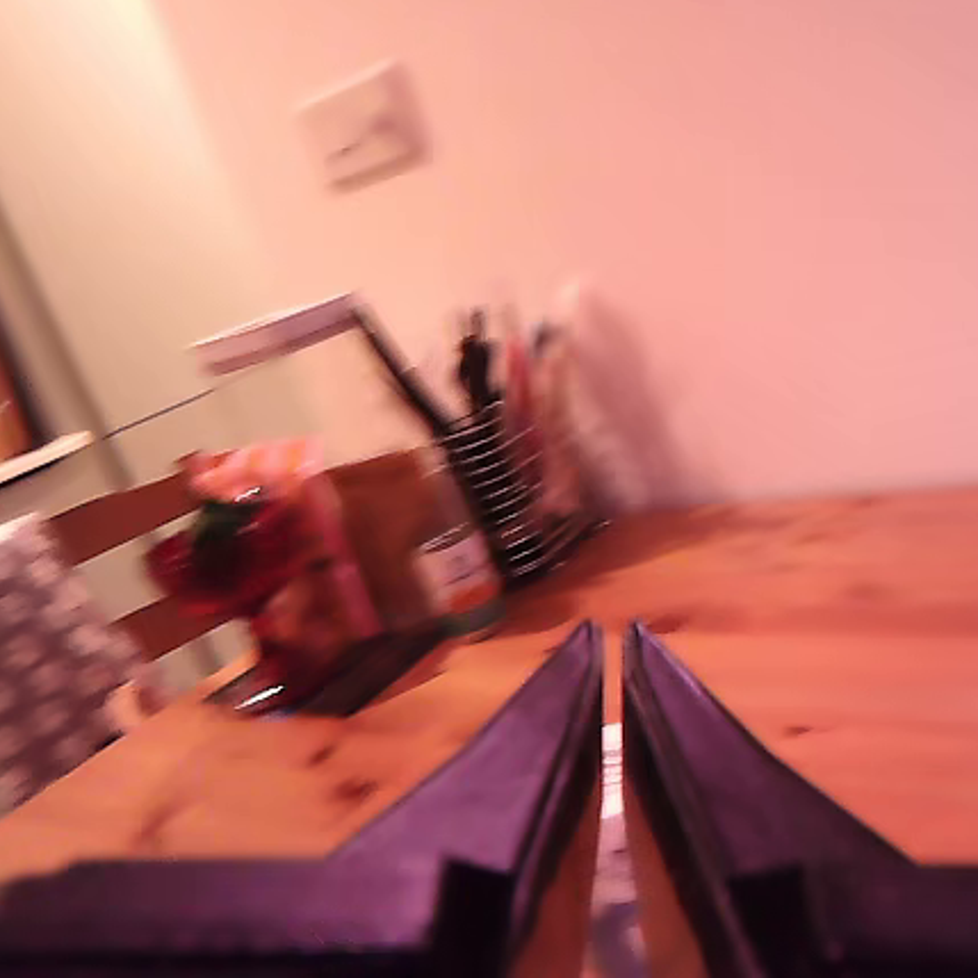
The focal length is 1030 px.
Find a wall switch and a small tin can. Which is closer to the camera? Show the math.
Wall switch: pixel (365, 126), depth: about 102.3 cm
Small tin can: pixel (457, 568), depth: about 83.8 cm
Comparison: 83.8 < 102.3
Closer to the camera: small tin can
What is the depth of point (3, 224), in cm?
214.9
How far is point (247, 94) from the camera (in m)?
1.09
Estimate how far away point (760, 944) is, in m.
0.07
